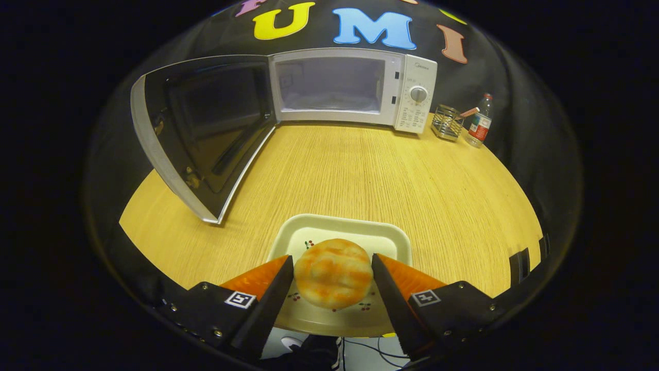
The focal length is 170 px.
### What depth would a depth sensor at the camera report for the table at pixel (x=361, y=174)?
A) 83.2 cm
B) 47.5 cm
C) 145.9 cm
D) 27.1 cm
D) 27.1 cm

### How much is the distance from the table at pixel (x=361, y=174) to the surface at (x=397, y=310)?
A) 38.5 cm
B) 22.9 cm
B) 22.9 cm

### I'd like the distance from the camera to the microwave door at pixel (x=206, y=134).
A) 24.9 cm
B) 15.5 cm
B) 15.5 cm

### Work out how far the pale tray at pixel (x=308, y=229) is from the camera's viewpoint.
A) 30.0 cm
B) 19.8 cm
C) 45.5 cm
B) 19.8 cm

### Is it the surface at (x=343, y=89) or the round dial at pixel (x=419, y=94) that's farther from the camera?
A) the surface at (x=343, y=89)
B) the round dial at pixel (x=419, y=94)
A) the surface at (x=343, y=89)

